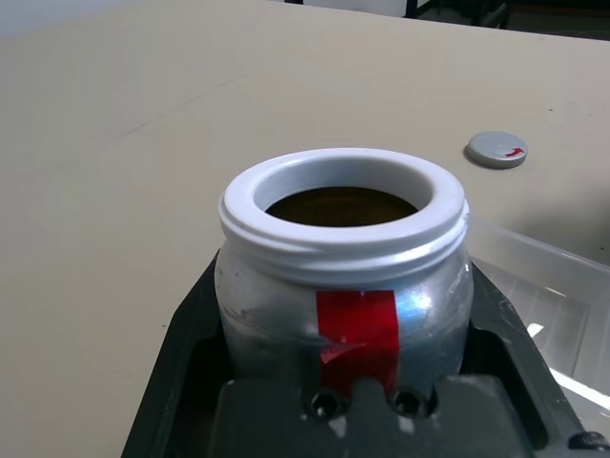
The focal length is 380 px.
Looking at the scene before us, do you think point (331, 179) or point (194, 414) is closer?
point (194, 414)

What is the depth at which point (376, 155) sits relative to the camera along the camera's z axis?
0.102m

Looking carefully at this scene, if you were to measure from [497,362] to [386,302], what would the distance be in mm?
26

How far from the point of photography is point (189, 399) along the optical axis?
2.80 inches

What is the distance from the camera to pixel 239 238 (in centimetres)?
7.5

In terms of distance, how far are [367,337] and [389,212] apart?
40 millimetres

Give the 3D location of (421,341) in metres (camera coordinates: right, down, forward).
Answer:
(0.022, 0.021, 0.072)

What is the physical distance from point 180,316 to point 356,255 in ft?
0.146

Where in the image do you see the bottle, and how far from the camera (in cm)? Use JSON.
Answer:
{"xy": [345, 259], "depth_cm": 6.9}

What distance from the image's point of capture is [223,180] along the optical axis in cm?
31.5

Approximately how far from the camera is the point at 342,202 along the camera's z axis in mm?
105

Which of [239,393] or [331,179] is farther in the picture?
[331,179]

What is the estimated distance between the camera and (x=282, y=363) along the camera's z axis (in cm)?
7.4

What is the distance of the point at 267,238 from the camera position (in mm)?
72

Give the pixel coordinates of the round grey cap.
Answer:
(496, 149)

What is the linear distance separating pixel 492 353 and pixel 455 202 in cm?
3.2

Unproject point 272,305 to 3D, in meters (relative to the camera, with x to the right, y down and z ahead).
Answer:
(-0.007, 0.015, 0.073)

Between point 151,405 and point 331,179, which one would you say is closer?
point 151,405

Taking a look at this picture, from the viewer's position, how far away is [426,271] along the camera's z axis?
7.3cm
